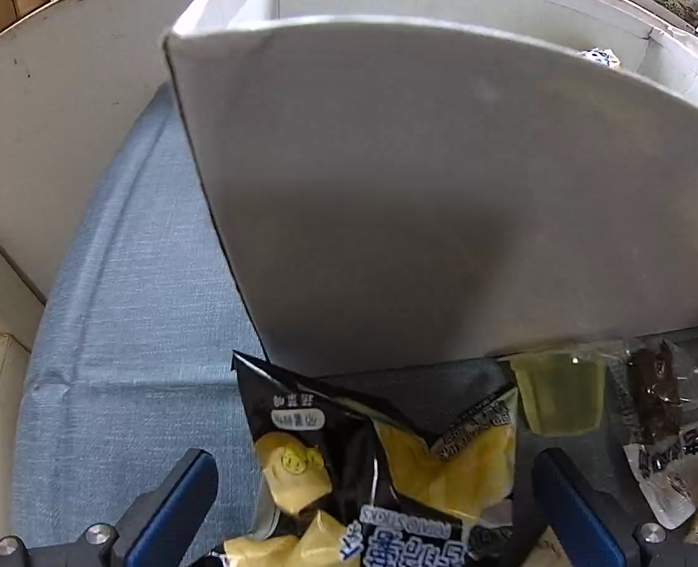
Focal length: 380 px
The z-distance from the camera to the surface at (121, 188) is 0.21 metres.
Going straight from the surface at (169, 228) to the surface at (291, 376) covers 0.12 metres.
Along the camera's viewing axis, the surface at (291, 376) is 0.10 metres out.
